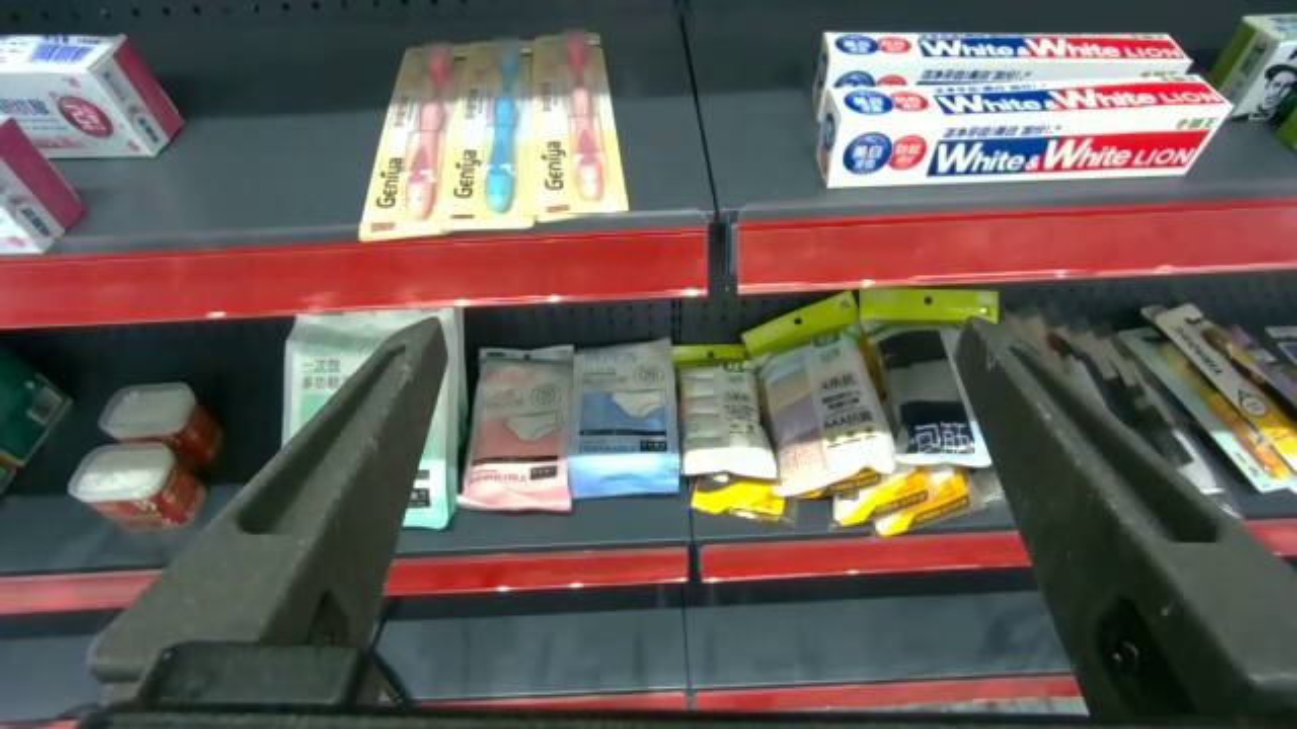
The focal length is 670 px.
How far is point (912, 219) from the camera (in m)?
0.36
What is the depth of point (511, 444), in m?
0.71
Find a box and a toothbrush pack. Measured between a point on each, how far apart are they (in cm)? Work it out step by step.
Box: at (1050, 130), depth ≈ 35.8 cm
Toothbrush pack: at (578, 183), depth ≈ 38.0 cm
Difference in the image plane ≈ 25.8 cm
Depth difference = 38.0 - 35.8 = 2.2 cm
Distance = √(difference in the image plane² + depth difference²) = √(25.8² + 2.2²) = 25.9 cm
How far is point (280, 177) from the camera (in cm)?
40.3
